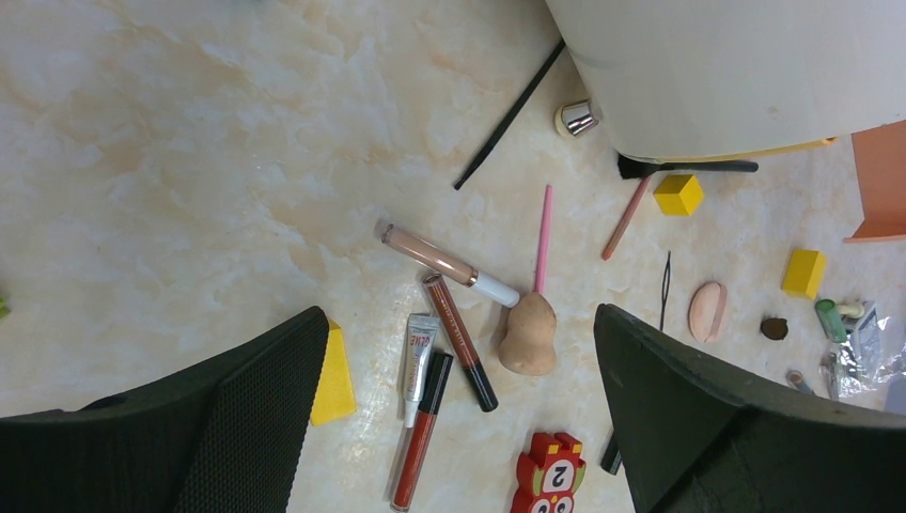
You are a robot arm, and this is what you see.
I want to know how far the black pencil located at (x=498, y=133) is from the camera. 30.8 centimetres
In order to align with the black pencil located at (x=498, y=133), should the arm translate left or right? Right
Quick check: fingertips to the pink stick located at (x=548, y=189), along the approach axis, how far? 17.3 centimetres
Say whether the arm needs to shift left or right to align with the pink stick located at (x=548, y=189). Right
